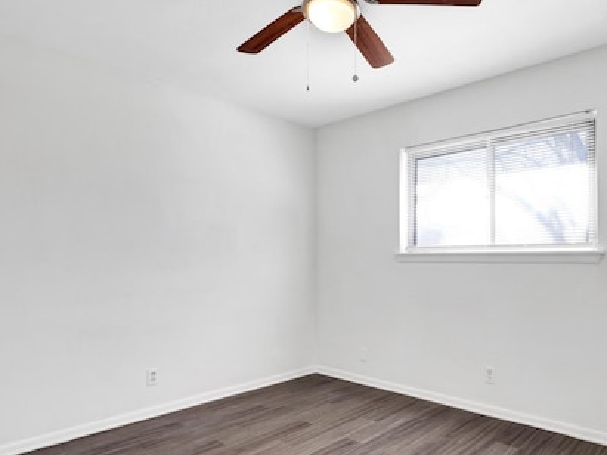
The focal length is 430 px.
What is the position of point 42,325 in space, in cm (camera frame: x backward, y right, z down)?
(-304, -165, 64)

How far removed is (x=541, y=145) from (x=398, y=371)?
7.36 ft

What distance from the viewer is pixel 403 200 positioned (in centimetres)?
386

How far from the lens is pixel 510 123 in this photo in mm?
3053

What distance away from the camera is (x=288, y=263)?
4395 millimetres

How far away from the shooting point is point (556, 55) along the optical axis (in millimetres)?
2757

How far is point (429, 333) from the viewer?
3.50 meters

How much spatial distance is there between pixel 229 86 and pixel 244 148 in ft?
2.00

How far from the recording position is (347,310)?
4.24m

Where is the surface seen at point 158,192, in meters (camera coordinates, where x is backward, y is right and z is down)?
(-3.60, -1.09, -0.26)

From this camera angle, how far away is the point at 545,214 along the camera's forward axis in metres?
2.88

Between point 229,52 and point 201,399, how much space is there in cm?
272

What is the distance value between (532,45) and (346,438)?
2870 millimetres

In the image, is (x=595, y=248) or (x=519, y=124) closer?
(x=595, y=248)

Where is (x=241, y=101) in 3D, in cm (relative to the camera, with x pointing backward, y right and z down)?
(-402, -51, -111)

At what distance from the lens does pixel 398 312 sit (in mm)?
3768

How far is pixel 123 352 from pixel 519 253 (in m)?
2.98

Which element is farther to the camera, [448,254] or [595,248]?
[448,254]

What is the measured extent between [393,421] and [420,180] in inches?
81.2

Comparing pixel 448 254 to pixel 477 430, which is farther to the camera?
pixel 448 254

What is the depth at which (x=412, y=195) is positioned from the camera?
387cm
